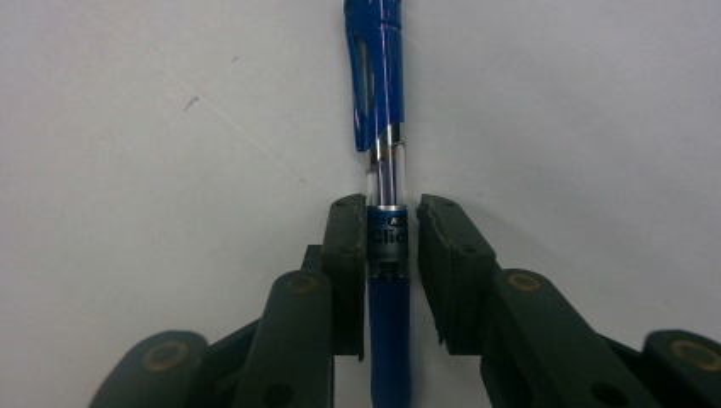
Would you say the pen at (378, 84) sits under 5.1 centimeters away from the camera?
no
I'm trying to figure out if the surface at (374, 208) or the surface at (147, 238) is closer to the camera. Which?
the surface at (374, 208)
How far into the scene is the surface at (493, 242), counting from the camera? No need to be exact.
11 centimeters
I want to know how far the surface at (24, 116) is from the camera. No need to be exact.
12 centimeters
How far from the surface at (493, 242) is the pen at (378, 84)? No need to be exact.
6 centimeters
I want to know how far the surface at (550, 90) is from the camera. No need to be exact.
11 centimeters
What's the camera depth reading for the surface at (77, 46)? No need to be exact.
12 centimeters
